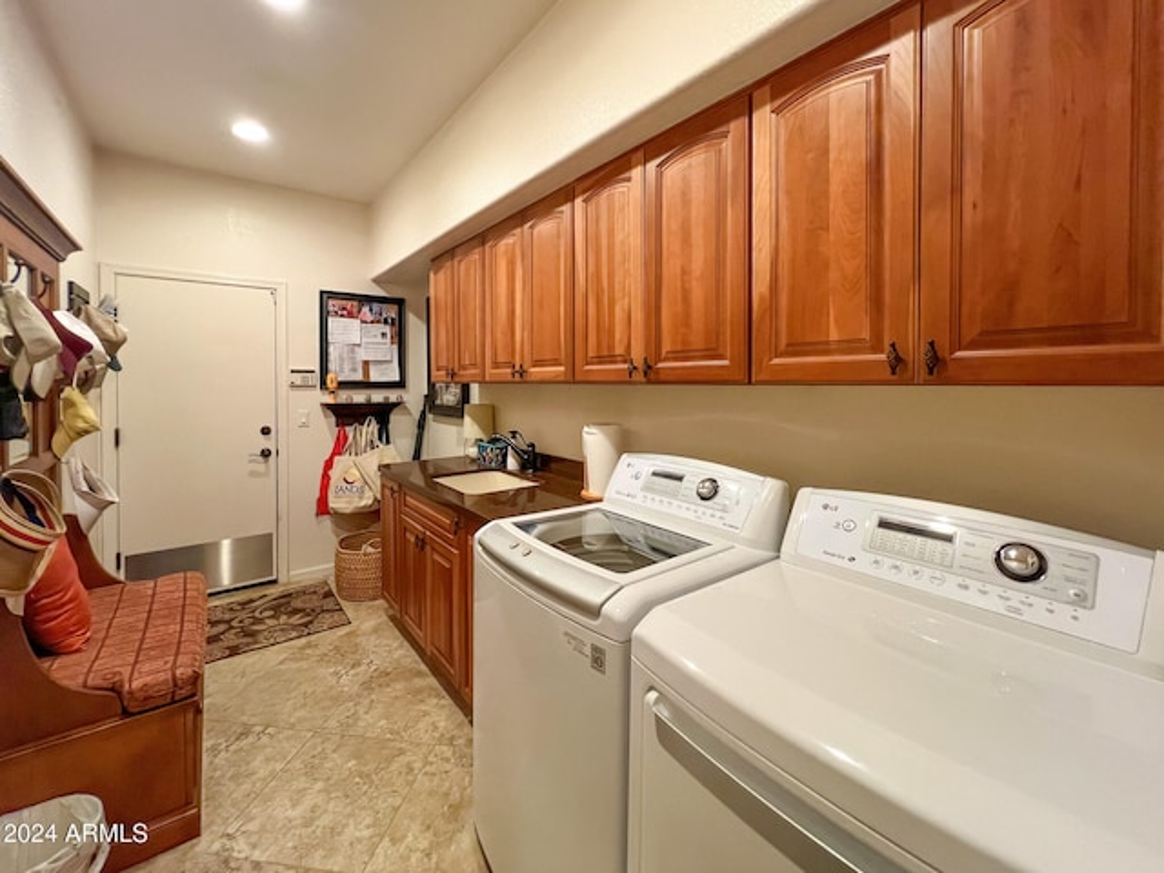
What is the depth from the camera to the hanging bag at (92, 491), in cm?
206.2
